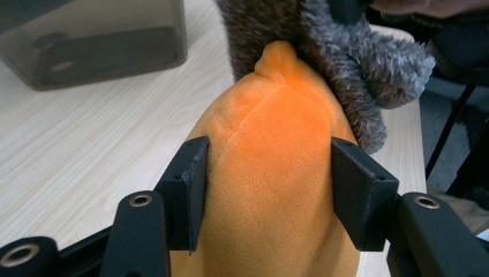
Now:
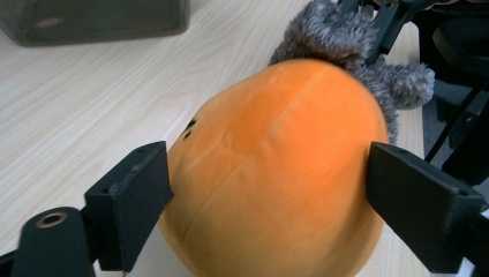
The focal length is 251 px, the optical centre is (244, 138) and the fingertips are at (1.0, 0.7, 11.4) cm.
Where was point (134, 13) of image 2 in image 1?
[135, 51]
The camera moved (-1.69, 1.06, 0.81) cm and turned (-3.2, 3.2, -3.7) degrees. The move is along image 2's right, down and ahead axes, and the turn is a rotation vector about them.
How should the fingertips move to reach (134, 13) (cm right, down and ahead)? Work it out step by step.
In image 1: (135, 51)
Lens distortion: small
With the camera's turn undone = (135, 51) rotated by (3.2, -3.2, 3.7) degrees = (122, 25)
Disparity in x = 122 - 134 = -12 px
Pixels from centre = 122 - 244 = -122 px
Depth = (focal length * move right - pixels from centre * move ahead) / disparity = (251 * (-1.69) - (-122) * 0.81) / (-12) = (-424.19 - (-98.82)) / (-12) = -325.37 / (-12) = 27.1 cm
Right of the camera ~ -12.0 cm
Down from the camera ~ -13.7 cm
Offset = (right, down, depth) - fingertips = (-12.0, -13.7, 27.1) - (1.0, 0.7, 11.4) = (-13.0, -14.4, 15.7) cm
Between the fingers? no
